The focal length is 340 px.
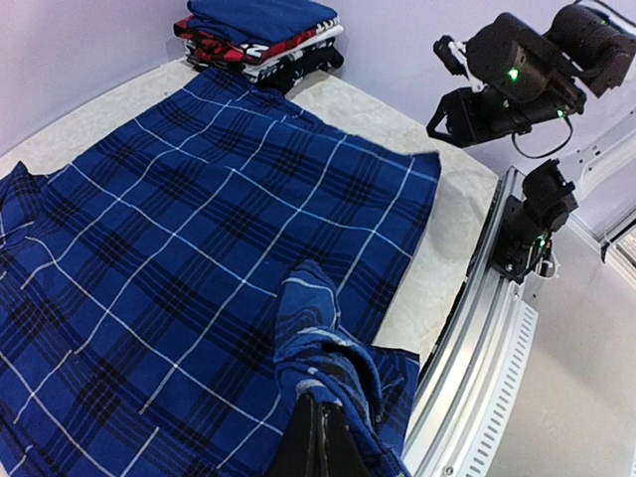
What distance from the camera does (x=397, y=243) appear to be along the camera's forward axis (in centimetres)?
40.6

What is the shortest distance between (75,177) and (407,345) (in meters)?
0.497

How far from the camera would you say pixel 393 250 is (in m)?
0.400

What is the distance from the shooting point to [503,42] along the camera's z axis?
22.3cm

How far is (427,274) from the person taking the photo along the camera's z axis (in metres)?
0.437

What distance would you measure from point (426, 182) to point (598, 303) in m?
0.435

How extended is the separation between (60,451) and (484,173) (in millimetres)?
780

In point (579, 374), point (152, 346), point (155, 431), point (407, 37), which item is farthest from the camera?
point (407, 37)

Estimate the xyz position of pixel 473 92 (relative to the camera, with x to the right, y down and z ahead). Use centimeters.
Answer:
(18.1, -16.0, 33.4)

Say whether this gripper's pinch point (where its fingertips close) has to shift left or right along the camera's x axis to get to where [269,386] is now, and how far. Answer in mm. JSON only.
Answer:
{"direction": "left", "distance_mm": 45}

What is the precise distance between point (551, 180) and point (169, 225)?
52.8cm

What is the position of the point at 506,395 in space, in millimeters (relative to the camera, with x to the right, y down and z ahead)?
(245, 207, 351)

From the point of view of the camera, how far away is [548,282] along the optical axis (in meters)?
0.476

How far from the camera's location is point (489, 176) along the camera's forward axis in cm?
60.9

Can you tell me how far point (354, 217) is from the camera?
44.0 centimetres

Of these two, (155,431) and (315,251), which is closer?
(155,431)

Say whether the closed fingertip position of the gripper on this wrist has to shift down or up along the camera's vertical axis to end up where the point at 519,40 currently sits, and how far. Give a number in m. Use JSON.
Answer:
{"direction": "up", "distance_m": 0.214}

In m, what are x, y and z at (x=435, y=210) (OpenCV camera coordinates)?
(0.192, -0.037, 0.513)

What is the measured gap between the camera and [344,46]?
2.325 feet

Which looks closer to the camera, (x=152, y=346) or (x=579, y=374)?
(x=152, y=346)

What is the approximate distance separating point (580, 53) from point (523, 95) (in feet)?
0.264

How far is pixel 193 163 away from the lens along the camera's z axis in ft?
1.474

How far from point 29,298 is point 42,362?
0.077 meters

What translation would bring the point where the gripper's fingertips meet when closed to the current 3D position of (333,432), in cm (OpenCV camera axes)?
(0.4, -0.6, -2.3)

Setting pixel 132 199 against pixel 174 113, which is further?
pixel 174 113

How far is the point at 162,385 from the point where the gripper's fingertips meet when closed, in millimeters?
262

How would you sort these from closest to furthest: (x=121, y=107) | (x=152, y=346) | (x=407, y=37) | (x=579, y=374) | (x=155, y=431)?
(x=155, y=431) < (x=152, y=346) < (x=579, y=374) < (x=121, y=107) < (x=407, y=37)
